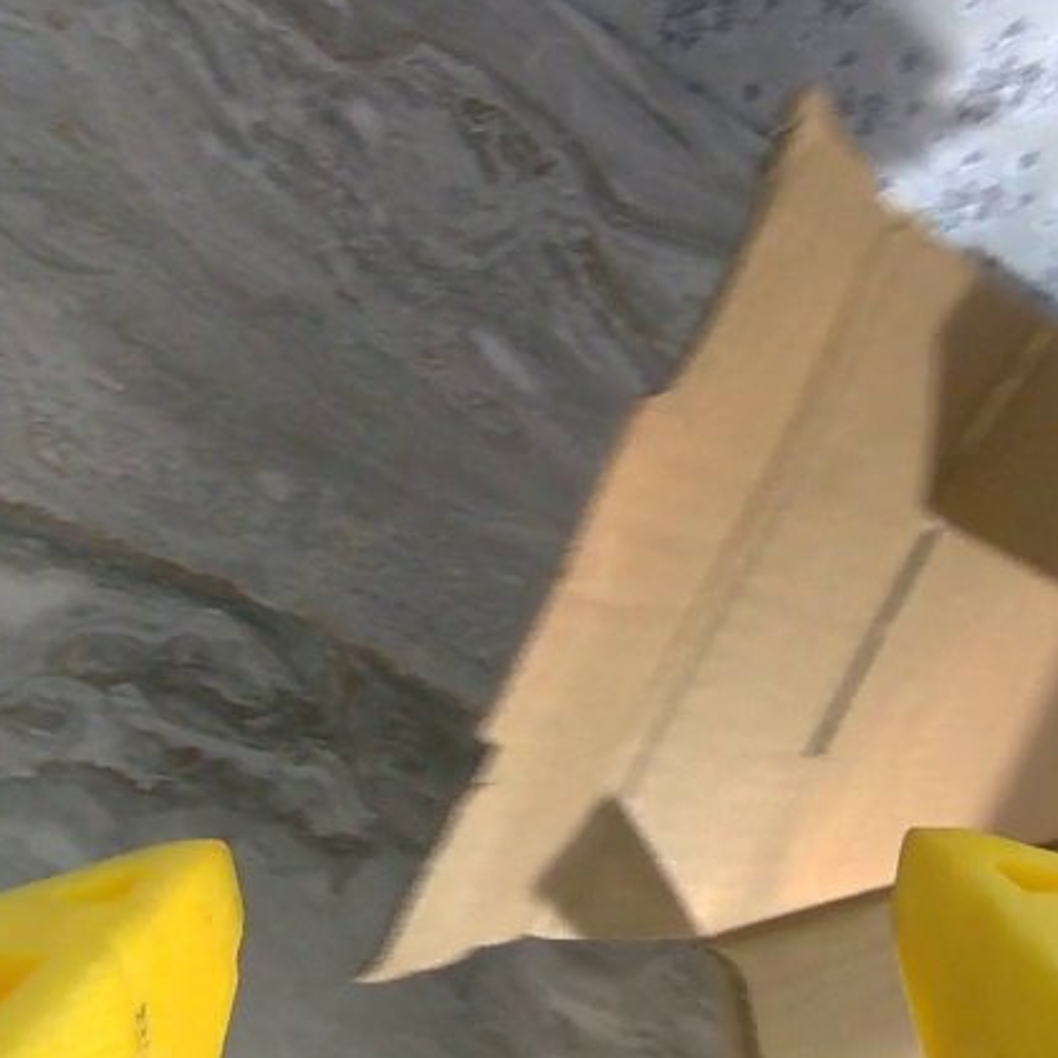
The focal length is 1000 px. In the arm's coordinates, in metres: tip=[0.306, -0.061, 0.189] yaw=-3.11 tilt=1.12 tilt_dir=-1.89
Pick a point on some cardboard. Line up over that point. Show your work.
Cardboard: at (864, 604)
Where the gripper would land: (94, 1023)
Gap right in the picture ≈ 0.108 m
Gap up in the picture ≈ 0.078 m
Picture right, in the arm's axes = (cos(yaw), sin(yaw)) = (cos(-3.11), sin(-3.11)) = (-1.000, -0.032)
Picture up, in the arm's axes = (-sin(yaw), cos(yaw)) = (0.032, -1.000)
Move = gap right · picture right + gap up · picture up = 0.108 · (-1.000, -0.032) + 0.078 · (0.032, -1.000) = (-0.106, -0.081) m
New position = tip + move = (0.306, -0.061) + (-0.106, -0.081) = (0.200, -0.142) m
Length of the move = √((-0.106)² + (-0.081)²) = 0.133 m
Lined up already (within 0.02 m)? 0.133 ≥ 0.02, so no
